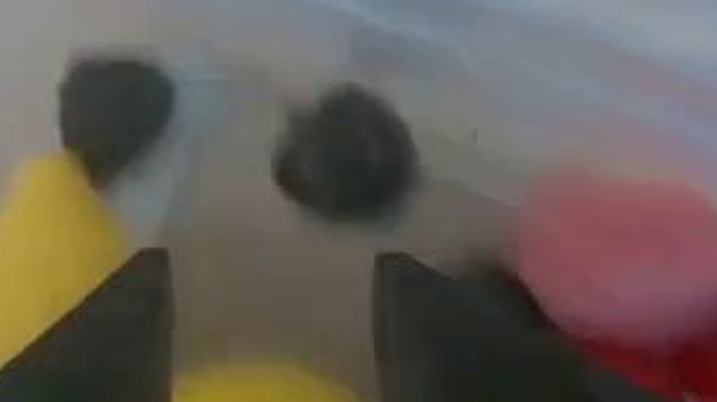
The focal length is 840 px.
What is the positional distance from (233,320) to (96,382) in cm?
9.6

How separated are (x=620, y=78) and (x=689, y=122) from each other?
1.4 cm

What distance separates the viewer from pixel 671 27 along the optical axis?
0.16m

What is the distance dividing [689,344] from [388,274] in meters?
0.06

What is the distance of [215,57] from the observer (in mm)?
163

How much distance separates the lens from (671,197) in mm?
149

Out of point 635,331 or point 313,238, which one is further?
point 313,238

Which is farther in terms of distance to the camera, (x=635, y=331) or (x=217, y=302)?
(x=217, y=302)

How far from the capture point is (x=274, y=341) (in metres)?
0.16

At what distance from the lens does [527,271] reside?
147mm

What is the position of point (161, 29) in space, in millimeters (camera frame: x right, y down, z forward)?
(-40, -35, 163)

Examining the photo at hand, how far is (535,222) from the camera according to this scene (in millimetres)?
151

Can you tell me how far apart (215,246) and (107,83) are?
0.04 meters

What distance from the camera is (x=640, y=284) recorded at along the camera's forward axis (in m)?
0.14

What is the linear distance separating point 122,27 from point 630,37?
0.10 m

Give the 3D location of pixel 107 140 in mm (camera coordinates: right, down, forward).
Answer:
(-48, -11, 152)

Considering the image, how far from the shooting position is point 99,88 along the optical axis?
6.06 inches

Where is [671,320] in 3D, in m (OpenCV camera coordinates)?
(0.046, 0.018, 0.139)

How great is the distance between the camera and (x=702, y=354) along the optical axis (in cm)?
14.1
